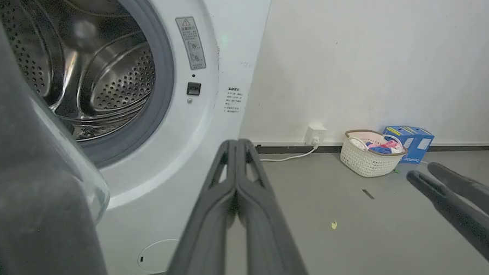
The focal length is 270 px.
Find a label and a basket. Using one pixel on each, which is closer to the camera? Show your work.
Label: pixel (186, 21), depth ≈ 38.7 cm
Basket: pixel (372, 164), depth ≈ 125.2 cm
Depths: 38.7 < 125.2
Closer to the camera: label
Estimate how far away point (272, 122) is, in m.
1.204
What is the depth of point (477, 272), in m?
0.883
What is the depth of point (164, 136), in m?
0.467
